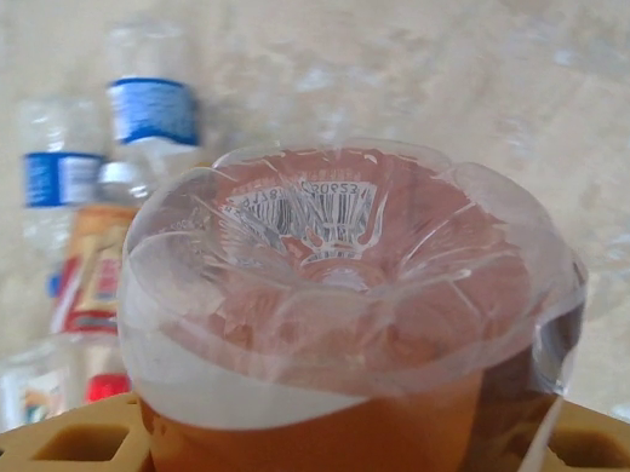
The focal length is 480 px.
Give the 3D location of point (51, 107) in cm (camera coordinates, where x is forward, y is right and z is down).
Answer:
(36.6, -20.0, -9.8)

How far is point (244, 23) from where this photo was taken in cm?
33.5

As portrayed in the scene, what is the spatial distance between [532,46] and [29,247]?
460 mm

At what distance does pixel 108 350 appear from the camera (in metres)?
0.41

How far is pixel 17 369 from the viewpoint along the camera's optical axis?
37.2 cm

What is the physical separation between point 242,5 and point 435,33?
146 millimetres

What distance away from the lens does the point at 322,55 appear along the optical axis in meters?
0.30

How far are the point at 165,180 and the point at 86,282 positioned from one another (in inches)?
3.41

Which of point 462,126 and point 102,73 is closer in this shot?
point 462,126

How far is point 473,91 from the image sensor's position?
10.07 inches

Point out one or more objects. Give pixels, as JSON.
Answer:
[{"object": "brown bottle", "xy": [347, 338]}, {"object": "barcode", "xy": [301, 207]}]

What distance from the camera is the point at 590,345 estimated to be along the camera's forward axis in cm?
22.8

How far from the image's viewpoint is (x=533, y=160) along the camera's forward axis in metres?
0.24

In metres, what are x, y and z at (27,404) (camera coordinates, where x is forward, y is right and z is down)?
(0.371, -0.218, 0.128)

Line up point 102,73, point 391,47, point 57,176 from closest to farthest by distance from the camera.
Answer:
point 391,47 < point 57,176 < point 102,73

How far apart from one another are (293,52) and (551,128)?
16.9 cm

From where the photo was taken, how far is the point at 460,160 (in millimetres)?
259

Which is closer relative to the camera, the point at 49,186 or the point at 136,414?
the point at 136,414
